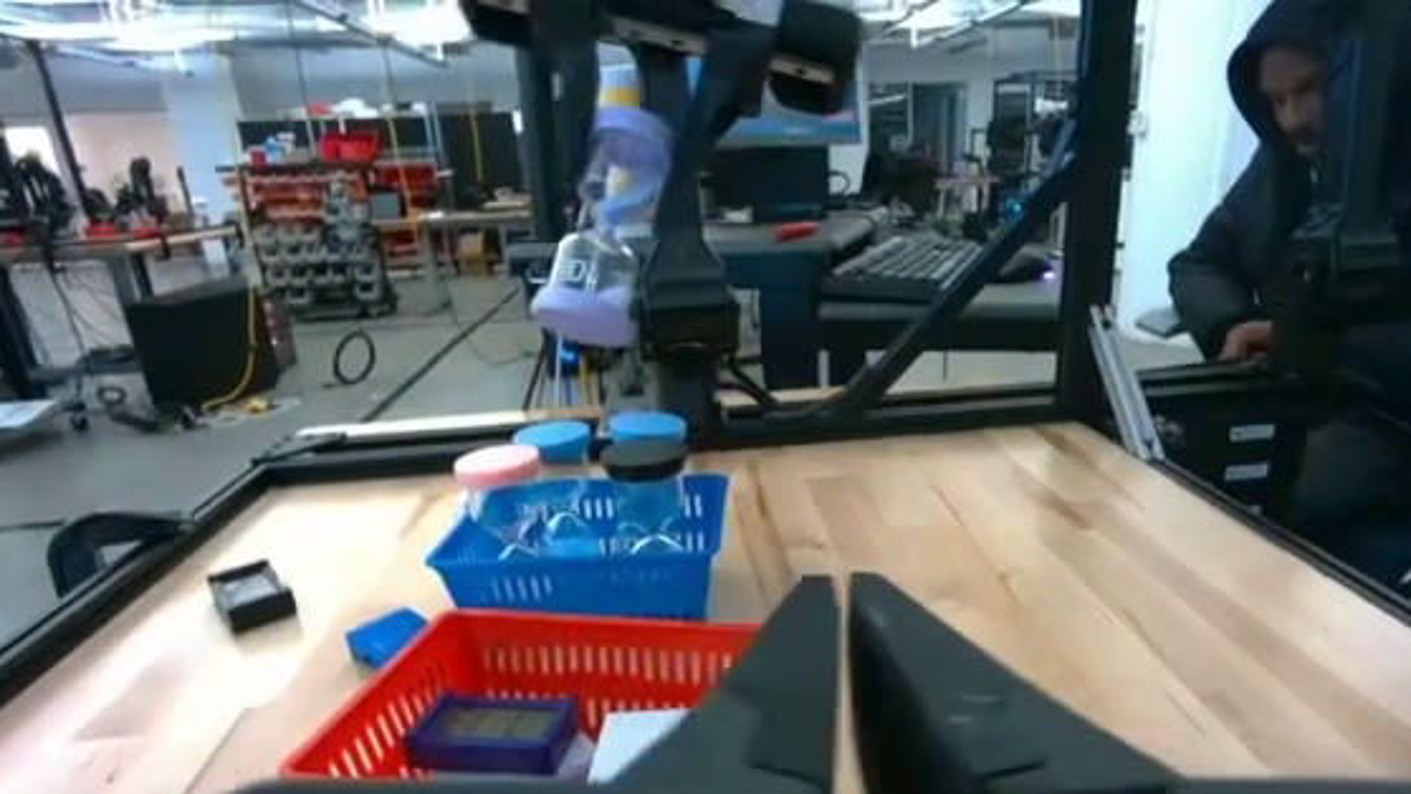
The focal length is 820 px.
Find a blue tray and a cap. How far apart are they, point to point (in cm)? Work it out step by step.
Blue tray: pixel (613, 582), depth ≈ 42.3 cm
Cap: pixel (499, 466), depth ≈ 42.3 cm
Offset across the image ≈ 8.4 cm
Depth offset = 42.3 − 42.3 = 0.0 cm
Total distance = √(offset across the image² + depth offset²) = √(8.4² + 0.0²) = 8.4 cm
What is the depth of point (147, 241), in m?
4.106
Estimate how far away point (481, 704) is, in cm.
34.5
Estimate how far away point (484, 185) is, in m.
4.666
